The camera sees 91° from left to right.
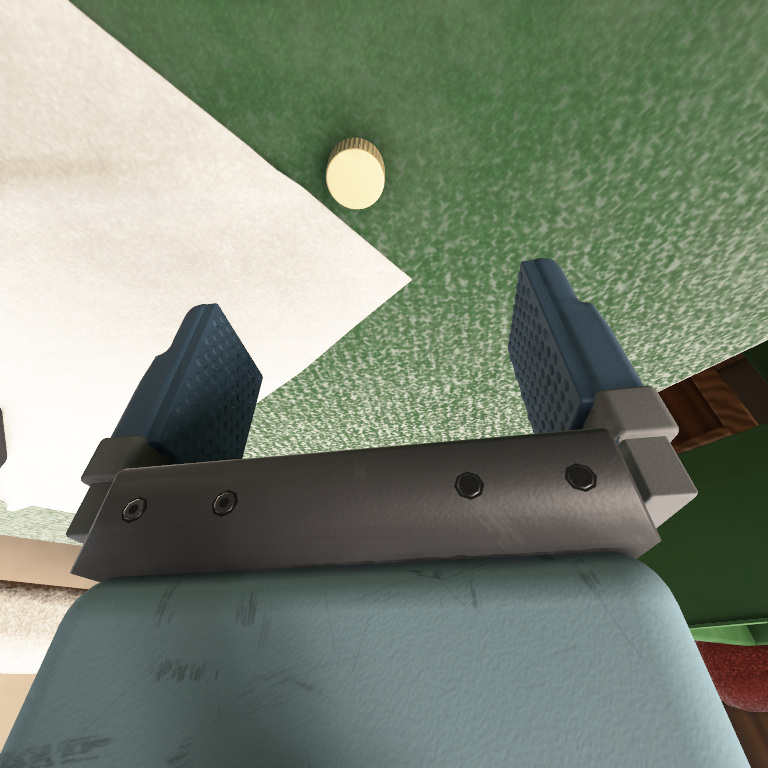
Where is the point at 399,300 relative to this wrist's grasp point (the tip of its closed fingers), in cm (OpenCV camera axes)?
(1.6, -4.4, 15.6)

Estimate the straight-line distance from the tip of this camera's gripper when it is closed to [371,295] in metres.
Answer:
0.16

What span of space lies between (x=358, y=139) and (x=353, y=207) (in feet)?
0.11

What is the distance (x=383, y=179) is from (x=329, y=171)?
0.095 ft

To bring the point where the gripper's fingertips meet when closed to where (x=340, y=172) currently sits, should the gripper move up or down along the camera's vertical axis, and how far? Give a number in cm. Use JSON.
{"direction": "up", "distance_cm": 9.3}

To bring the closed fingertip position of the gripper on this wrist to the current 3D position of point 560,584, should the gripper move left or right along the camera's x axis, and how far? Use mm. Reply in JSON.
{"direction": "right", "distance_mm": 28}

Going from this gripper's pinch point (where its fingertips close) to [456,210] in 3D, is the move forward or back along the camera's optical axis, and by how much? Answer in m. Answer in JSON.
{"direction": "forward", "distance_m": 0.102}

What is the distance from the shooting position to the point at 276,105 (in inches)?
7.44

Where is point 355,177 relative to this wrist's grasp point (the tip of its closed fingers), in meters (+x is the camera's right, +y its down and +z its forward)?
(-0.011, -0.092, 0.071)

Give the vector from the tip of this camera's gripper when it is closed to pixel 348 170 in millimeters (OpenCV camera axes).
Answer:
(-15, -94, 68)

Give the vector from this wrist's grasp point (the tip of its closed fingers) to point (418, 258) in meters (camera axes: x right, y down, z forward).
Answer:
(0.028, -0.067, 0.128)

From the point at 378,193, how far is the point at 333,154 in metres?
0.03

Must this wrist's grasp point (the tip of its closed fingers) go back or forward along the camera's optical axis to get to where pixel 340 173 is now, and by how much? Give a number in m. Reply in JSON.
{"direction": "forward", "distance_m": 0.070}

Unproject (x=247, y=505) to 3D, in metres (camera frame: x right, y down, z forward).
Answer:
(-0.024, 0.022, 0.066)

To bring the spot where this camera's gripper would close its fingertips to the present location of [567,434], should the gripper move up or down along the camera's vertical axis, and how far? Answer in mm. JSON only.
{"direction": "down", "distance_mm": 29}

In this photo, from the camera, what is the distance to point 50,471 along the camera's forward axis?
1.661 feet

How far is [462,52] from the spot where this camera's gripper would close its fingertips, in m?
0.15

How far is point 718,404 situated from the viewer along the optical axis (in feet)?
3.39

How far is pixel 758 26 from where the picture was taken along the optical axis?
168 mm

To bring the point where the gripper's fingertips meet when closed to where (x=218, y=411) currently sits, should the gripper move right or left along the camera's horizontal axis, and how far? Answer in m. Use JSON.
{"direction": "left", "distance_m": 0.047}
